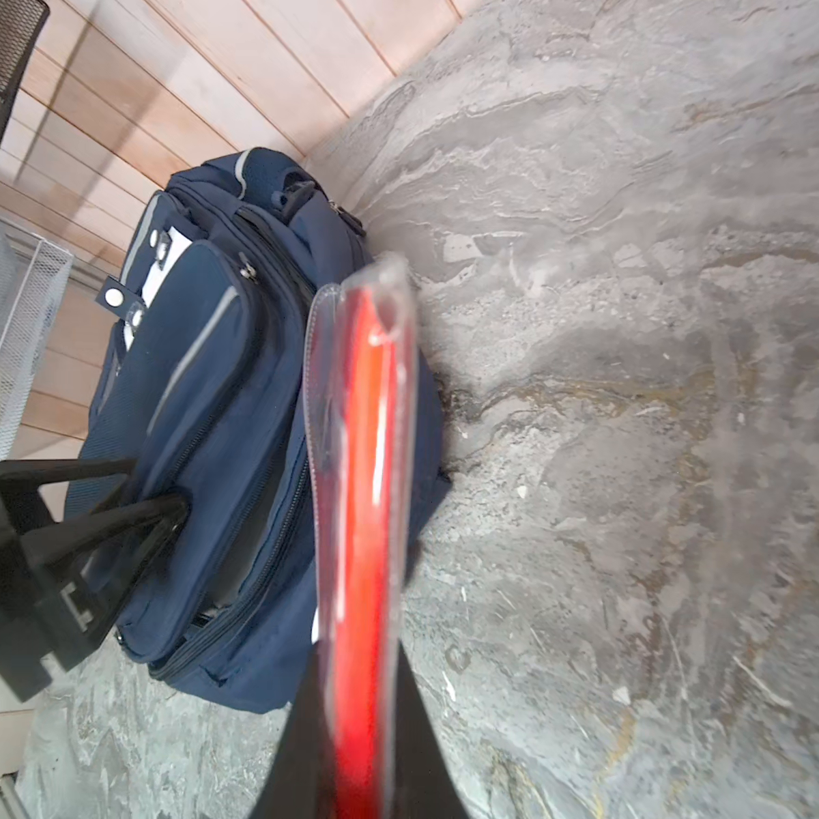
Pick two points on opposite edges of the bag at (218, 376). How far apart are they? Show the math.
True span ≈ 37.8 cm
Opposite edges: (171, 685), (253, 149)
Apparent span = √((253 - 171)² + (685 - 149)²) = 542 px
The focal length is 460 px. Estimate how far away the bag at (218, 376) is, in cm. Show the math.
Distance from the camera = focal length × true span / apparent span = 460 × 37.8 / 542 = 32.1 cm
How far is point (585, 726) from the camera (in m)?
0.185
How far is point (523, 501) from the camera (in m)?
0.230
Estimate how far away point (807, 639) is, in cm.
15.0
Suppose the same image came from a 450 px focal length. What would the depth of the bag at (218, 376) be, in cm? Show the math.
Distance from the camera = focal length × true span / apparent span = 450 × 37.8 / 542 = 31.4 cm
